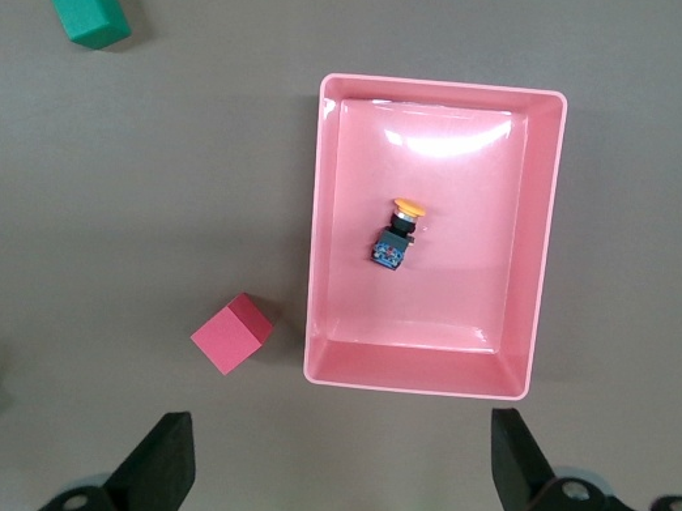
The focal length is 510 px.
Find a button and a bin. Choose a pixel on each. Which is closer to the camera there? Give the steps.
Button: pixel (397, 239), depth ≈ 58.3 cm
Bin: pixel (442, 85), depth ≈ 48.1 cm
Depths: 48.1 < 58.3
Answer: bin
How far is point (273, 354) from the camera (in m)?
0.645
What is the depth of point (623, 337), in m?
0.624
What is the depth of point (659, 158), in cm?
58.6
